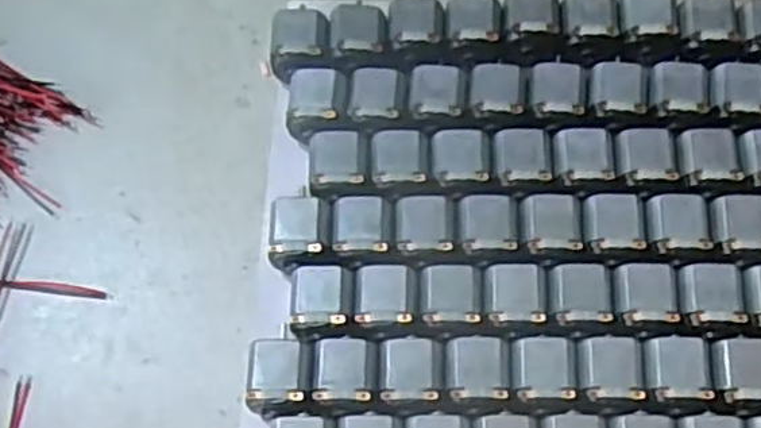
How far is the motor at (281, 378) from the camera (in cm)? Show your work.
Edge pixels: (277, 338), (277, 415)
Actual span: about 2.4 cm
Apparent span = 415 - 338 = 77 px
Focal length: about 850 px
Distance = focal length * actual span / apparent span = 850 * 2.4 / 77 = 26.5 cm
